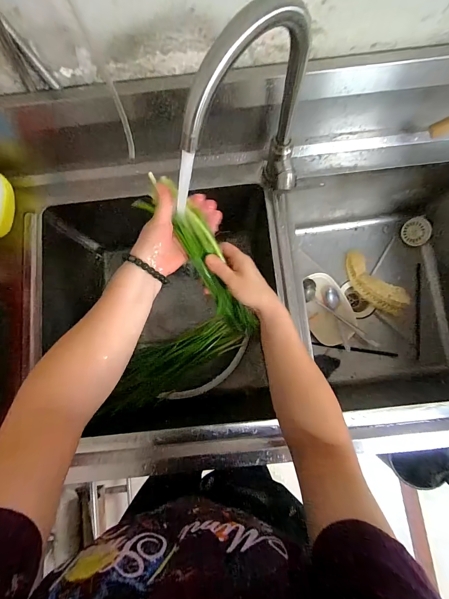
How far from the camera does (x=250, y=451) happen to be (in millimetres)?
474

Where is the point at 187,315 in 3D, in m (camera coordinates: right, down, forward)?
(-0.094, 0.041, 0.708)

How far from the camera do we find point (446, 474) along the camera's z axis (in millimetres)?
917

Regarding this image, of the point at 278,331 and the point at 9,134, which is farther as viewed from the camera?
the point at 9,134

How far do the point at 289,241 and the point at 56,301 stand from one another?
529 millimetres

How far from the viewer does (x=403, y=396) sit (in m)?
0.717

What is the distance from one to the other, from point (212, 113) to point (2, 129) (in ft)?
1.309

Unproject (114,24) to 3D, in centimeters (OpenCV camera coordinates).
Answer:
(-14.5, -36.1, 36.7)

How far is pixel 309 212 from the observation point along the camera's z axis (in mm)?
699

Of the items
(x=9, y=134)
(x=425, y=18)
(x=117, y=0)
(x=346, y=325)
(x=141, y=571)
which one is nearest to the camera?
(x=141, y=571)

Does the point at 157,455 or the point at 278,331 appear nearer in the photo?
the point at 278,331

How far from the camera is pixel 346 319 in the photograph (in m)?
0.748

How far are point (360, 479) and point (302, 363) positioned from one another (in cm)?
14.2

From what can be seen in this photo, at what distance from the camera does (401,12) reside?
1.303 feet

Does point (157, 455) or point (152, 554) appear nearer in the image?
point (152, 554)

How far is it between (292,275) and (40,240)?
492 millimetres

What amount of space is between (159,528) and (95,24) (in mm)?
594

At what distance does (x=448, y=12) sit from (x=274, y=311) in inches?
19.63

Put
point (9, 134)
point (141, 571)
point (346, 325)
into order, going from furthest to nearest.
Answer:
1. point (346, 325)
2. point (9, 134)
3. point (141, 571)

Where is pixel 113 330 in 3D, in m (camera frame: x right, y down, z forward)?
(-0.136, 0.038, 0.341)

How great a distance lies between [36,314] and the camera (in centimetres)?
52.8

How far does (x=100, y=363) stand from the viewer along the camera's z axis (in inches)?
13.09

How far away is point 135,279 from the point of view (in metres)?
0.360
